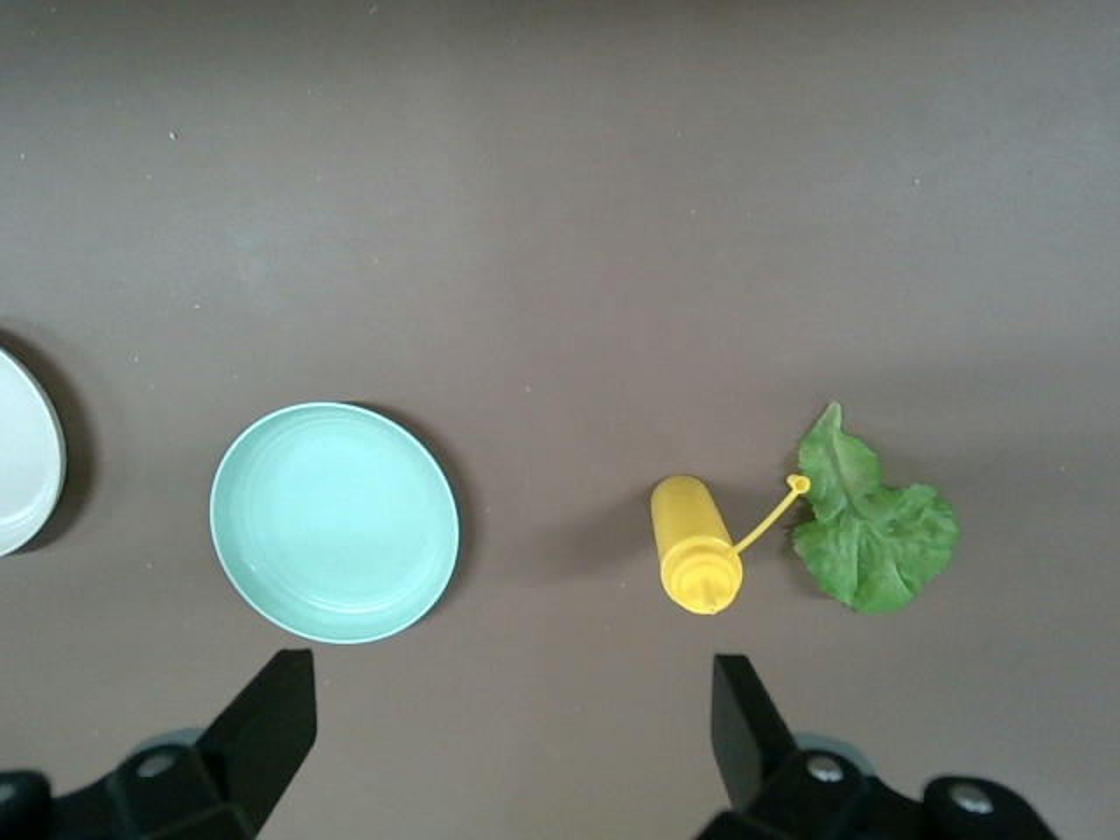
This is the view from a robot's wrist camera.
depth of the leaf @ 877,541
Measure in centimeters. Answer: 51.9 centimeters
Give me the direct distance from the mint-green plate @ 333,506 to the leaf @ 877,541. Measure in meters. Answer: 0.428 meters
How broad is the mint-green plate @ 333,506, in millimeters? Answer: 197 millimeters
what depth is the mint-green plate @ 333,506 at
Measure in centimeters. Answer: 54.3 centimeters
